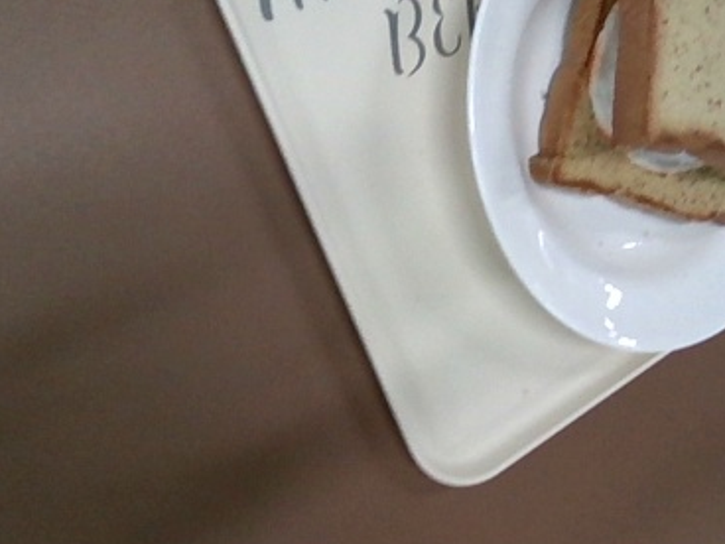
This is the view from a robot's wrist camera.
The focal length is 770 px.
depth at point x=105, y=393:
29.2 centimeters
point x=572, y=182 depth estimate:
34.4 centimeters
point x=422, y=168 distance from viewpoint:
33.6 centimeters
